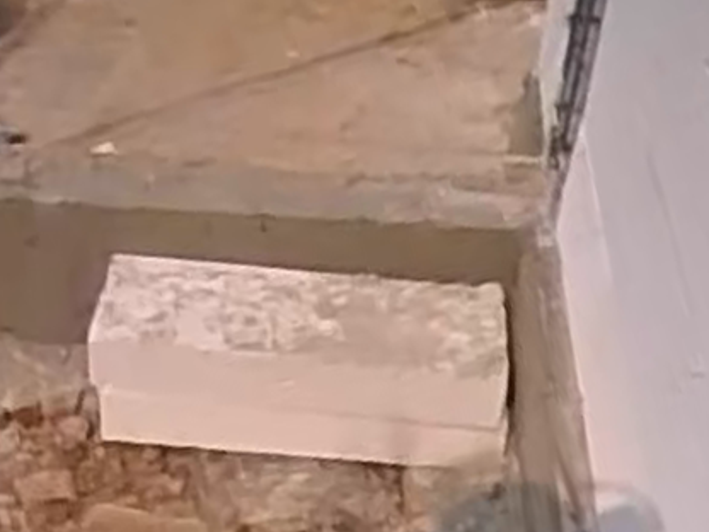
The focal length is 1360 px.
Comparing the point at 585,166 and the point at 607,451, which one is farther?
the point at 585,166

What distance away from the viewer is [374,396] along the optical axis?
6.043 ft

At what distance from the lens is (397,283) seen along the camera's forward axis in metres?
1.917

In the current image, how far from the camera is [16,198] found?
1772mm

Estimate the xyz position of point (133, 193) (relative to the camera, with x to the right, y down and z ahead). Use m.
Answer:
(-0.292, -0.095, 1.782)

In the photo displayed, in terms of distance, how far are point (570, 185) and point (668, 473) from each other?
649 mm

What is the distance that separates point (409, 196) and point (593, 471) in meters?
0.540

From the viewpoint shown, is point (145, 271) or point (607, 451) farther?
point (145, 271)

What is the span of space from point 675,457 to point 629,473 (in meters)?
0.128

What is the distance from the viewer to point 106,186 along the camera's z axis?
1.796 metres

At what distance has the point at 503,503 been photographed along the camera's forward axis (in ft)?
6.224

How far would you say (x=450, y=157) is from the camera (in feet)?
8.134

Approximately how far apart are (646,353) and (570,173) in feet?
1.789

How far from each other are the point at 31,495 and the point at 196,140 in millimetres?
973

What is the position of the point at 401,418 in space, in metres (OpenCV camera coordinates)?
(0.062, 0.205, 1.860)

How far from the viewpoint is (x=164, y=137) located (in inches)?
101.86

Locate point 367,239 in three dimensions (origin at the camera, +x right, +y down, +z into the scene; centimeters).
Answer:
(1.7, -3.7, 188.3)

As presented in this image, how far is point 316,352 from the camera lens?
182.4 cm

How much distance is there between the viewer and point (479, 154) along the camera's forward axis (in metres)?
2.567

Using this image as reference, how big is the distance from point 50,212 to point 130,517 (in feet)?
1.380

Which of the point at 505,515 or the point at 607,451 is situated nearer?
the point at 607,451
